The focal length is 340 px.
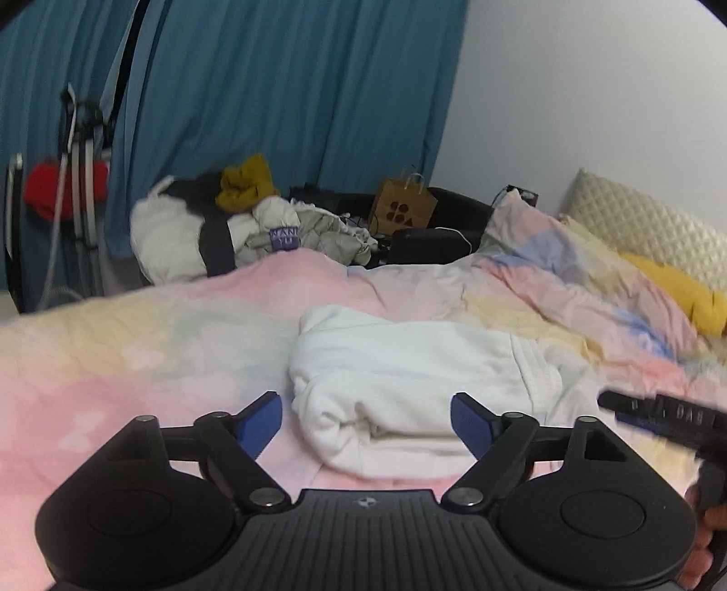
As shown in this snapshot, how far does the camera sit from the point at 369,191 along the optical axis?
6.270 feet

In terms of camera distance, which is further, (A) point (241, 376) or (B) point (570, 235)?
(B) point (570, 235)

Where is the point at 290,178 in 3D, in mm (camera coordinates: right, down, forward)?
(-405, -697, 1631)

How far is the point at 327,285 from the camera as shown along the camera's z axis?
691 millimetres

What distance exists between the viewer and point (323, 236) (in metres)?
1.27

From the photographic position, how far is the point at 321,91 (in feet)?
4.78

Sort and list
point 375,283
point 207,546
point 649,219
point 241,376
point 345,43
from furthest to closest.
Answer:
point 345,43 → point 649,219 → point 375,283 → point 241,376 → point 207,546

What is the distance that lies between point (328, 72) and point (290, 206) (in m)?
0.86

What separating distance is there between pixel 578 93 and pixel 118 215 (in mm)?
2290

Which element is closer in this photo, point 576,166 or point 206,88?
point 206,88

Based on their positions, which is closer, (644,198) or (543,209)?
(644,198)

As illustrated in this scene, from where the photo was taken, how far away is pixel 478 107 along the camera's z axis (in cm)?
169.3

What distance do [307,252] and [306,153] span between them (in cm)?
107.8

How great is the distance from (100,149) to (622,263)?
213.1 cm

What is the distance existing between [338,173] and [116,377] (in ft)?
5.26

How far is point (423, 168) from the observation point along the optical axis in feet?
6.66

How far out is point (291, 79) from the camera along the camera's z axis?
134.0 centimetres

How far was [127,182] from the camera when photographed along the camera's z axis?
1.16 m

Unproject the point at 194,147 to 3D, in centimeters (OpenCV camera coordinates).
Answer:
(-79.7, -76.1, 128.3)

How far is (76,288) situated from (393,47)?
201.1cm

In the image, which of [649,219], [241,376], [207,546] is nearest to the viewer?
[207,546]

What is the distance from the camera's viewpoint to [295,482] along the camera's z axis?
345 millimetres

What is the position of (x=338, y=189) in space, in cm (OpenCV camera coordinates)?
(-17.1, -68.7, 179.4)
